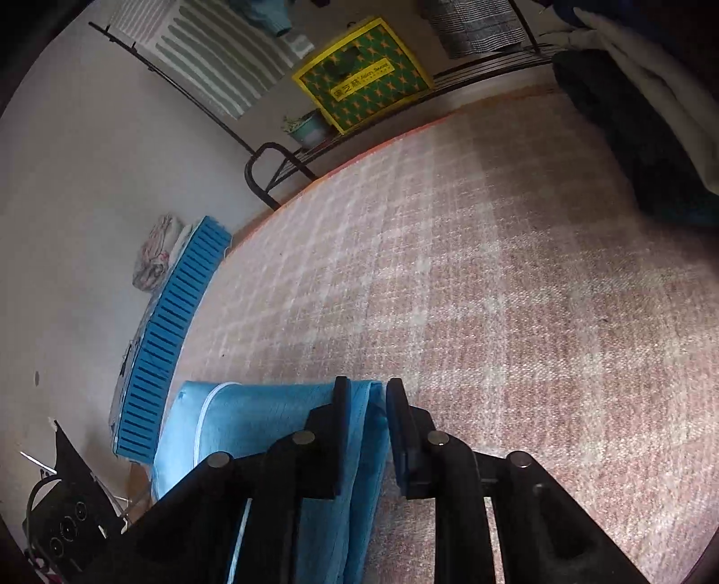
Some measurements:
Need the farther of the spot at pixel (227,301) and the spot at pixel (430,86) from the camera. The spot at pixel (430,86).
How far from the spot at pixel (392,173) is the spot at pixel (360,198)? 47 mm.
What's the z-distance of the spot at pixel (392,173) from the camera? 281 mm.
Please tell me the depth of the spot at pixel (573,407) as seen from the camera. 94 mm.
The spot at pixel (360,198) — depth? 298 mm.
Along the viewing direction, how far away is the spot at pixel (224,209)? 1745 mm.
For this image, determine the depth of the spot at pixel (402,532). 106 mm.
